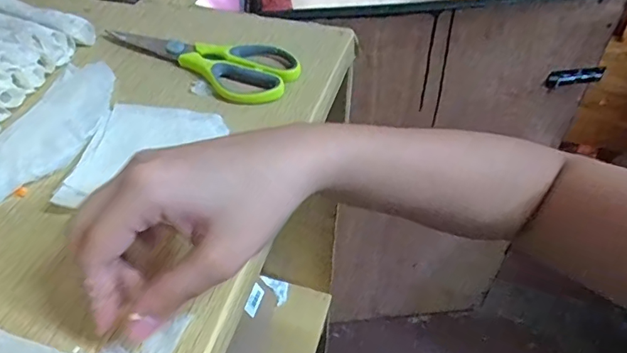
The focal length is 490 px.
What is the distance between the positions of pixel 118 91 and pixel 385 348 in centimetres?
114.3

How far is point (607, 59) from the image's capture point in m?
1.330

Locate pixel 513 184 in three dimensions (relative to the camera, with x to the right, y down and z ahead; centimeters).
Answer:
(13.3, 0.6, 34.1)

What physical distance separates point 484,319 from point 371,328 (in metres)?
0.307

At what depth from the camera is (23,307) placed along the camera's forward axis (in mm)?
273

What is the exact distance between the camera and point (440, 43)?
80.4 centimetres

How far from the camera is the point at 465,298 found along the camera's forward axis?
4.471 ft

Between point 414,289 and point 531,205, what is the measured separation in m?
1.058

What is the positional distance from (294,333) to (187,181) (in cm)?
62.2

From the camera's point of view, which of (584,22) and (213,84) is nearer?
(213,84)

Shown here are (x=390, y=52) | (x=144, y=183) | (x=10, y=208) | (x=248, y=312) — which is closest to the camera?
(x=144, y=183)

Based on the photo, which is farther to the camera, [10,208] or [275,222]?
[10,208]

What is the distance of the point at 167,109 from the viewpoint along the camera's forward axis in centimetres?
39.7

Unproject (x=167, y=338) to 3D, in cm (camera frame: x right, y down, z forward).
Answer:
(-7.9, 8.8, 26.1)

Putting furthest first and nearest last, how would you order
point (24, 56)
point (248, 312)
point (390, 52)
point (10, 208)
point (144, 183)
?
point (390, 52), point (248, 312), point (24, 56), point (10, 208), point (144, 183)

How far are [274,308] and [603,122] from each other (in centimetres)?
113.2

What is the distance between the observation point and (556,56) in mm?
857

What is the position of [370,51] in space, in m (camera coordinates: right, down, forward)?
(0.089, -0.197, 0.799)

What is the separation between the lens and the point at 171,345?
0.258 m

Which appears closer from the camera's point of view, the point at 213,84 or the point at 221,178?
the point at 221,178

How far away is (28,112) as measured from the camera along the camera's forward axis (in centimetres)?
39.6

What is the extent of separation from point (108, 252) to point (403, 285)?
121.4 cm

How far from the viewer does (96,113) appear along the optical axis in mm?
388
